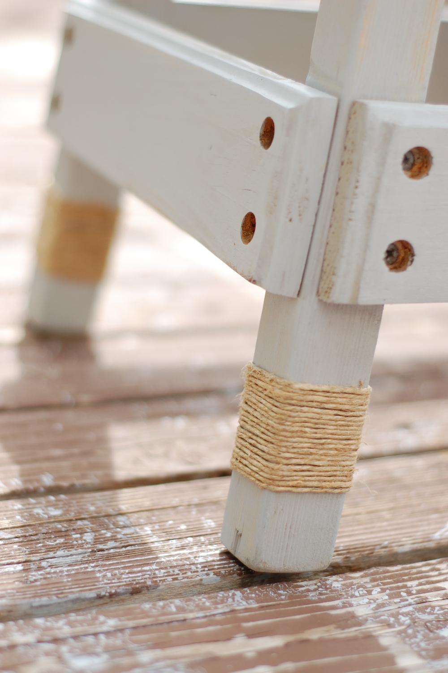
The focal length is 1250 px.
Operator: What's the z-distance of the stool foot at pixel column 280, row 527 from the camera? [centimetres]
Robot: 50.5
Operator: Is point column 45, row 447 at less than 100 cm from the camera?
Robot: yes
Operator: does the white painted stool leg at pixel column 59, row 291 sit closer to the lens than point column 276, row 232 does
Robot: no
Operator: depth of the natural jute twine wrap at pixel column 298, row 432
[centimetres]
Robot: 49.9
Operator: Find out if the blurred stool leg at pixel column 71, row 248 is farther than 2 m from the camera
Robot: no
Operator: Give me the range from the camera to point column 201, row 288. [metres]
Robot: 0.891
